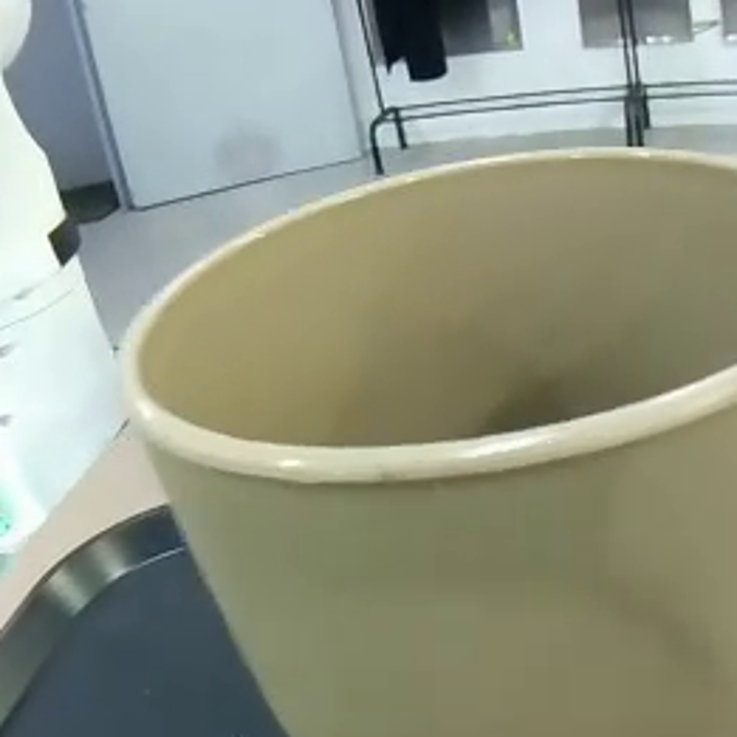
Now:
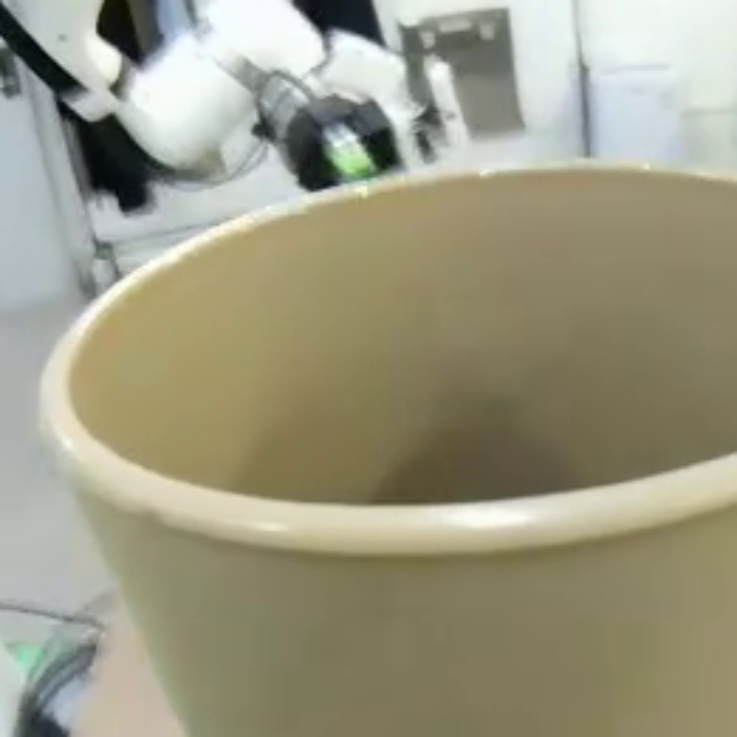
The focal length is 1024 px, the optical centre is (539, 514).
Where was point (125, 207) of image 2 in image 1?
[414, 73]
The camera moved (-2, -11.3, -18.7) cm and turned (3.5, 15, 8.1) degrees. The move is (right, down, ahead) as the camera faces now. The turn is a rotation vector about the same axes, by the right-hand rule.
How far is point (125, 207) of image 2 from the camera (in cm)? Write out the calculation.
Same point in image 1: (414, 73)
Lens distortion: too large to triangulate
Depth: about 366.4 cm
